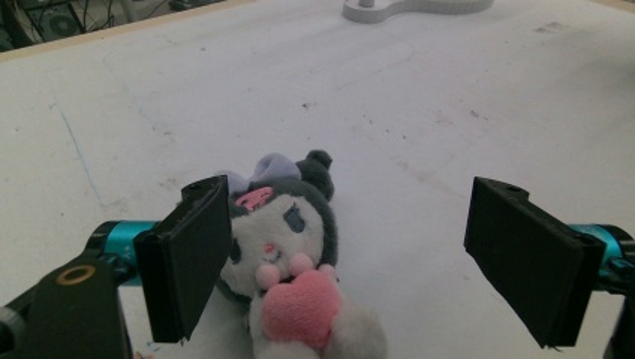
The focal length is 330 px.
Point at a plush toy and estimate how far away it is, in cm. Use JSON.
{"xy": [309, 325], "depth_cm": 10.9}
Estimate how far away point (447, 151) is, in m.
0.244
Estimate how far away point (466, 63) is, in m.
0.339
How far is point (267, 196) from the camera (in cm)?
14.3
